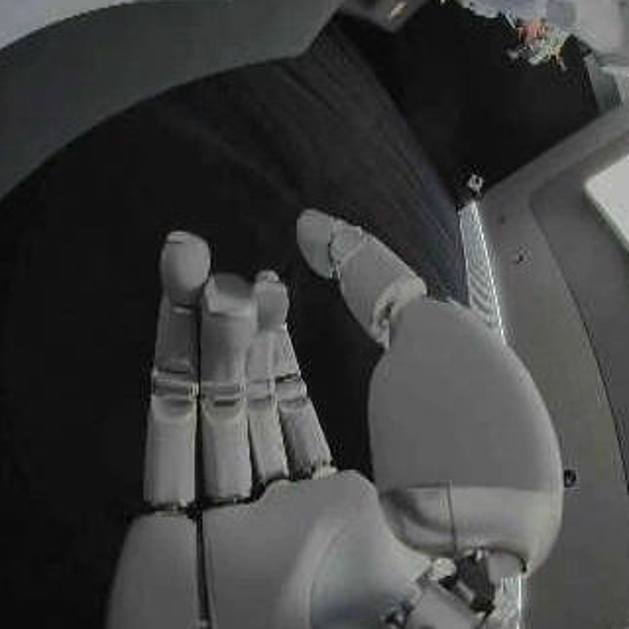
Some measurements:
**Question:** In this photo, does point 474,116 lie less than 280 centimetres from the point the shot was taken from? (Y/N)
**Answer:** Y

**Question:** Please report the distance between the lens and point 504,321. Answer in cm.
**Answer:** From where the picture was taken, point 504,321 is about 152.3 centimetres away.

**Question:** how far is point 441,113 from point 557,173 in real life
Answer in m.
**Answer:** The estimated distance from point 441,113 to point 557,173 is 1.102 metres.

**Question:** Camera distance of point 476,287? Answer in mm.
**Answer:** Point 476,287 sits 1896 millimetres from the camera.

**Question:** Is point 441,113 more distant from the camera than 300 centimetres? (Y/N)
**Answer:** N

